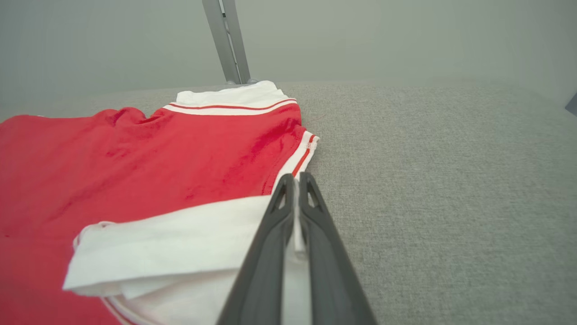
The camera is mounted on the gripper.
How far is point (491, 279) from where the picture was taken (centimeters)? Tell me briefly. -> The z-distance from the camera to point (491, 279) is 12.5cm.
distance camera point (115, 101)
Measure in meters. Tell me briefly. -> Looking through the camera, point (115, 101) is about 0.340m away.
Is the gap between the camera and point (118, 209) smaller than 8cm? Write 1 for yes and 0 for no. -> 0
